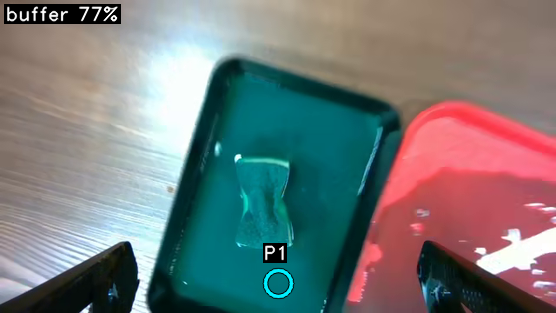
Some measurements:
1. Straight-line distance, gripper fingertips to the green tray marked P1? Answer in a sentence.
Measured at the fingertips, my distance to the green tray marked P1 is 9.2 inches.
